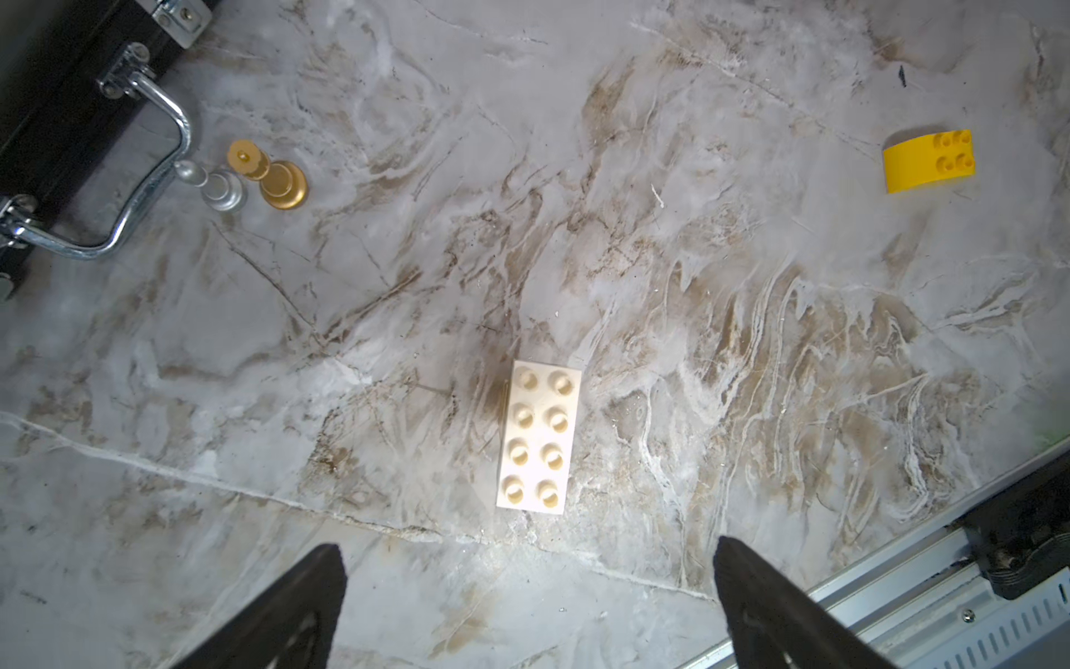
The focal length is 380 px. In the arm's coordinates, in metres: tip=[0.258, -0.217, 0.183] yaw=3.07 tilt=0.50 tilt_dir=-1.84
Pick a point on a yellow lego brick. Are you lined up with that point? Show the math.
Yellow lego brick: pixel (930, 159)
Spot straight below the gripper: (502, 429)
Error right in the picture ≈ 0.312 m
Error up in the picture ≈ 0.185 m
Picture right, in the arm's axes = (cos(yaw), sin(yaw)) = (cos(3.07), sin(3.07)) = (-0.997, 0.072)
Picture up, in the arm's axes = (-sin(yaw), cos(yaw)) = (-0.072, -0.997)
Move = error right × picture right + error up × picture up = 0.312 × (-0.997, 0.072) + 0.185 × (-0.072, -0.997) = (-0.324, -0.162) m
Goal = tip + move = (0.258, -0.217) + (-0.324, -0.162) = (-0.066, -0.379) m
Distance to move = √((-0.324)² + (-0.162)²) = 0.362 m
Lined up (within 0.02 m)? 0.362 ≥ 0.02, so no
